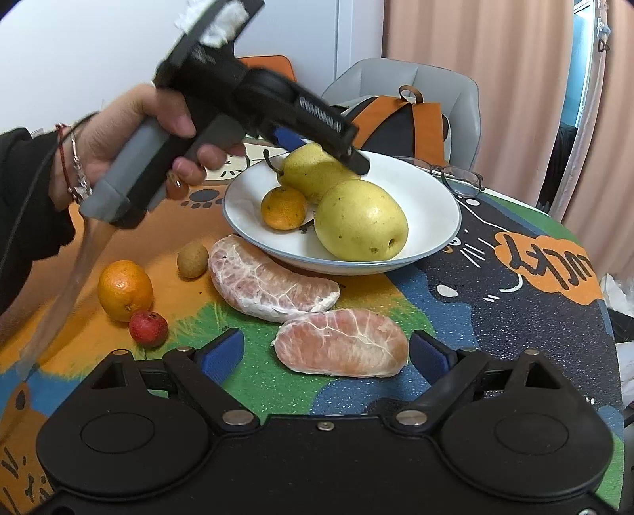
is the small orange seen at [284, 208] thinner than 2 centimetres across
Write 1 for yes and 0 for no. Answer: 0
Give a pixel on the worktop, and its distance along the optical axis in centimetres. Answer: [515, 337], 18.0 centimetres
